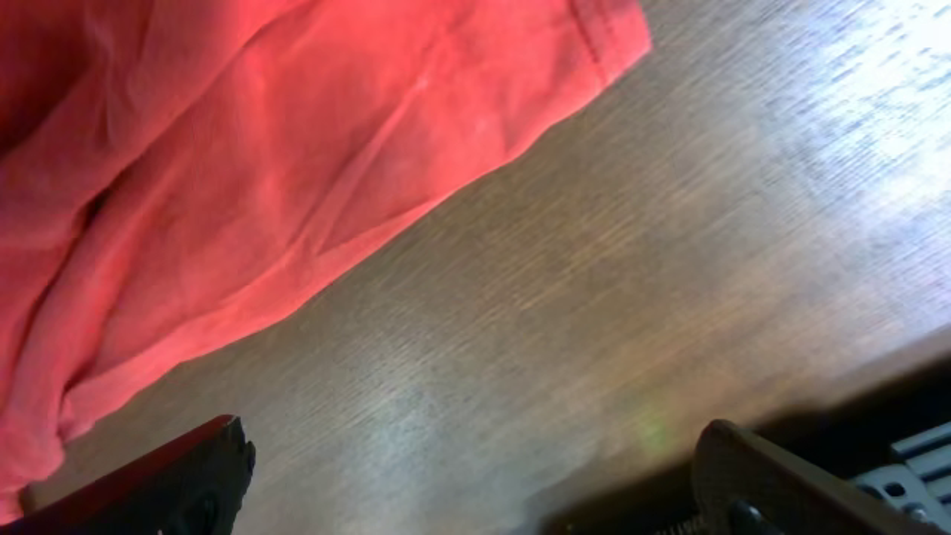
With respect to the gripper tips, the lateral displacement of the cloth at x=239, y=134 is seven centimetres left.
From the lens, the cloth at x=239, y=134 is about fifteen centimetres away.
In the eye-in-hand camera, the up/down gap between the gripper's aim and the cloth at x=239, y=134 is five centimetres up.
